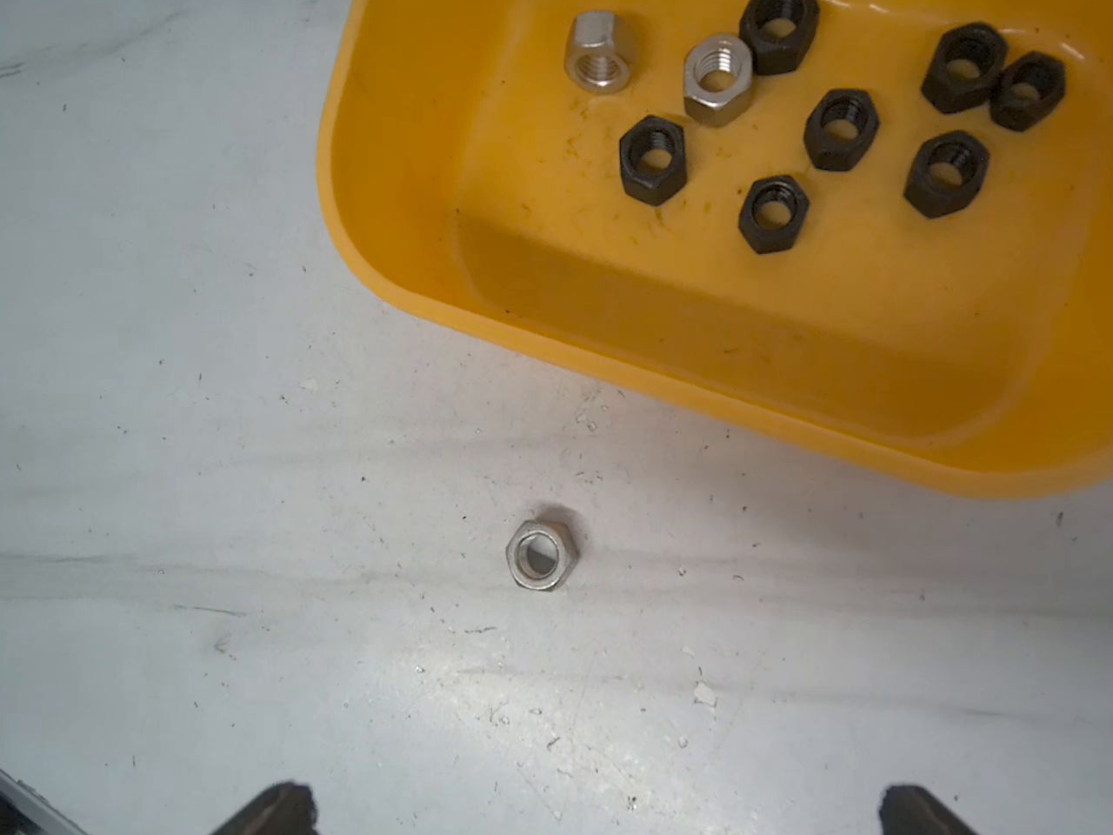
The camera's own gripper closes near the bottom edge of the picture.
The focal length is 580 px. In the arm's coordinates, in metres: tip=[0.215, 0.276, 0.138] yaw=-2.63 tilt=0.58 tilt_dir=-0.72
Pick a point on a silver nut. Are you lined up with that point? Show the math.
Silver nut: at (720, 61)
Going straight down, the gripper lands at: (673, 660)
Gap right in the image ≈ 0.019 m
Gap up in the image ≈ 0.201 m
Image right, in the arm's axes = (cos(yaw), sin(yaw)) = (cos(-2.63), sin(-2.63)) = (-0.872, -0.490)
Image up, in the arm's axes = (-sin(yaw), cos(yaw)) = (0.490, -0.872)
Move = gap right * image right + gap up * image up = 0.019 * (-0.872, -0.490) + 0.201 * (0.490, -0.872) = (0.082, -0.185) m
Target = tip + move = (0.215, 0.276) + (0.082, -0.185) = (0.297, 0.091) m
Distance to move = sqrt(0.082^2 + (-0.185)^2) = 0.202 m
Lined up (within 0.02 m)? 0.202 >= 0.02, so no
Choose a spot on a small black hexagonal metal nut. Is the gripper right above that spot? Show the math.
Small black hexagonal metal nut: at (946, 151)
Going straight down, the gripper lands at: (673, 660)
Gap right in the image ≈ 0.092 m
Gap up in the image ≈ 0.160 m
Image right, in the arm's axes = (cos(yaw), sin(yaw)) = (cos(-2.63), sin(-2.63)) = (-0.872, -0.490)
Image up, in the arm's axes = (-sin(yaw), cos(yaw)) = (0.490, -0.872)
Move = gap right * image right + gap up * image up = 0.092 * (-0.872, -0.490) + 0.160 * (0.490, -0.872) = (-0.002, -0.185) m
Target = tip + move = (0.215, 0.276) + (-0.002, -0.185) = (0.213, 0.091) m
Distance to move = sqrt((-0.002)^2 + (-0.185)^2) = 0.185 m
Lined up (within 0.02 m)? 0.185 >= 0.02, so no
